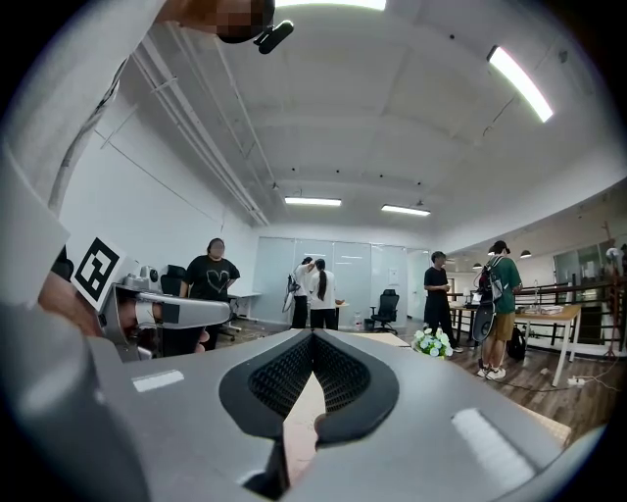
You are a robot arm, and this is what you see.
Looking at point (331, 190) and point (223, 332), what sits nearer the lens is point (223, 332).
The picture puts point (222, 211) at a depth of two hundred seventy-five centimetres.
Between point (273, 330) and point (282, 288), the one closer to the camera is point (273, 330).
